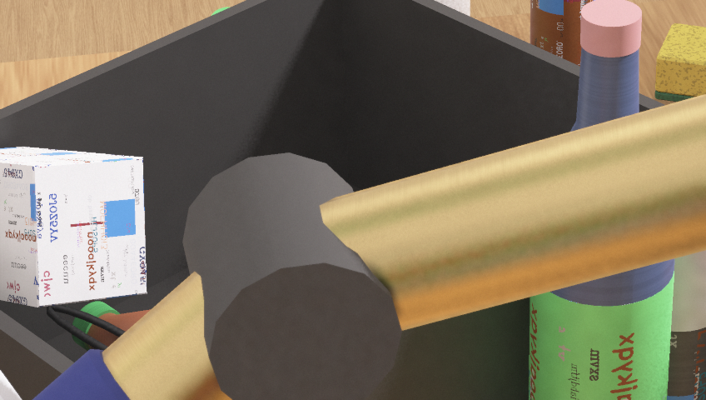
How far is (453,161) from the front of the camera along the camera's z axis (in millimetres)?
1388

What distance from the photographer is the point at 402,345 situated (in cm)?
110.8

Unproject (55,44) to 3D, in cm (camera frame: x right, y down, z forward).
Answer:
(-46.5, -24.2, 332.9)

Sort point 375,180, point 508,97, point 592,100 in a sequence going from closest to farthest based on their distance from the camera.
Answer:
1. point 592,100
2. point 508,97
3. point 375,180

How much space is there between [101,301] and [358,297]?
61.4cm

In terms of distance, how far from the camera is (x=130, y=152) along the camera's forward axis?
1.329 meters

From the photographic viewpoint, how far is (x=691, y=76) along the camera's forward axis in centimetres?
155.4

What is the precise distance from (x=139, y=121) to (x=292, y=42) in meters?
0.128

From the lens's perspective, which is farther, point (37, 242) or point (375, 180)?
point (375, 180)

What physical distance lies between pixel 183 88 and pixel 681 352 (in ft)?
1.181

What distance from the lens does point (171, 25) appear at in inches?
132.68

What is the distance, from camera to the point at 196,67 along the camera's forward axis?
1.340m

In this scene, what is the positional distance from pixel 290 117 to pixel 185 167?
0.091m

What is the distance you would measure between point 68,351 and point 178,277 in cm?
10.0

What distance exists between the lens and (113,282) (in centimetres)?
115.0

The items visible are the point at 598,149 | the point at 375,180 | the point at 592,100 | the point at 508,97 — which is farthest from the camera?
the point at 375,180

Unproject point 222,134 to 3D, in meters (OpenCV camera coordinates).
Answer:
(-0.084, -0.042, 1.380)

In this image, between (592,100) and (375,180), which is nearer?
(592,100)

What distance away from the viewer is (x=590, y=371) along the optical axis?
1127mm

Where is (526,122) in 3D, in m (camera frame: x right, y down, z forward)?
(0.107, -0.048, 1.318)

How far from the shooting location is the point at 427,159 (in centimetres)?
140.8

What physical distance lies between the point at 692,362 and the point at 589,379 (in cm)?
9.5

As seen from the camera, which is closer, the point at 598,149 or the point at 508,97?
the point at 598,149
